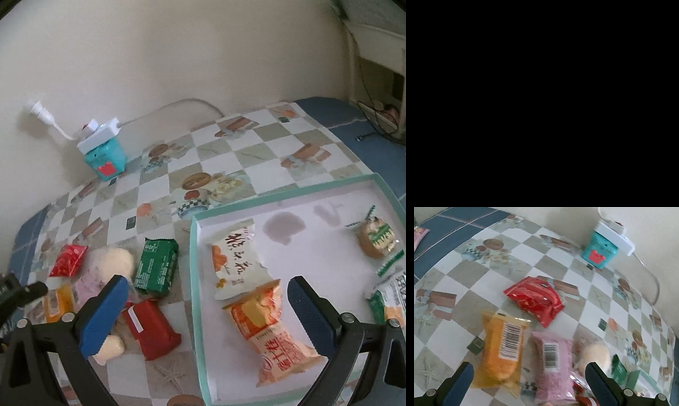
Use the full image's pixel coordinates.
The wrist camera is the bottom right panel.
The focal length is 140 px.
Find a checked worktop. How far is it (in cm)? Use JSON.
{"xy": [443, 286], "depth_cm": 21.7}
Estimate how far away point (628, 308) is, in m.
0.312
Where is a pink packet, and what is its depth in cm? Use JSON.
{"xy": [553, 368], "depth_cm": 17.3}
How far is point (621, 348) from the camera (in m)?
0.254
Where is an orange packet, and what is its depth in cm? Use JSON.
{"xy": [502, 350], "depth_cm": 15.9}
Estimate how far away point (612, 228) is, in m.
0.235
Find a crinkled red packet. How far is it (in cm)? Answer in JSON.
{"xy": [536, 300], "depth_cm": 21.1}
